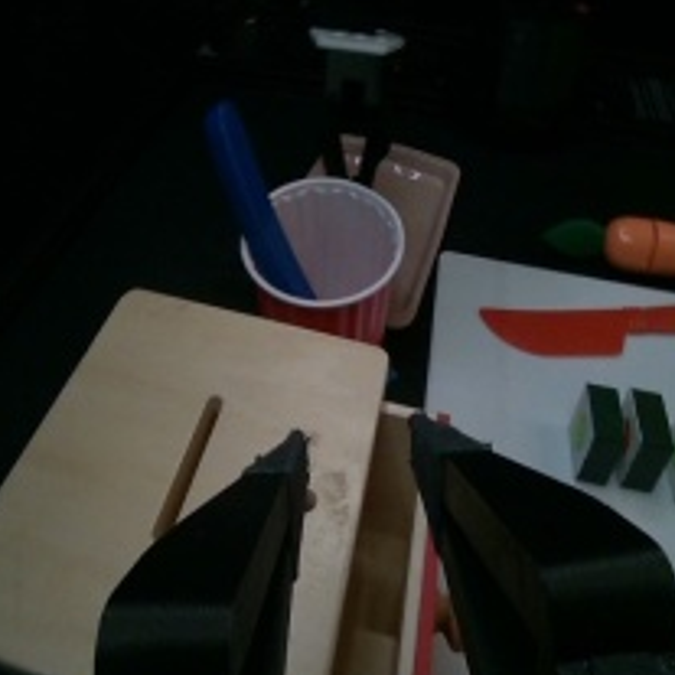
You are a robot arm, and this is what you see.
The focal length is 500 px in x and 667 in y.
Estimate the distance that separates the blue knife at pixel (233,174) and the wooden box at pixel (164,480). 13.9 cm
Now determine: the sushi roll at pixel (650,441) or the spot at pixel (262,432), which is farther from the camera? The sushi roll at pixel (650,441)
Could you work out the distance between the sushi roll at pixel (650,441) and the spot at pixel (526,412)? 8.1 cm
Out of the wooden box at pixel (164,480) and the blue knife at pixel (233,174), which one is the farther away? The blue knife
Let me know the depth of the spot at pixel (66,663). 16.8 cm
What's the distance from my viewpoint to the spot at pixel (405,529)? 28.4 cm
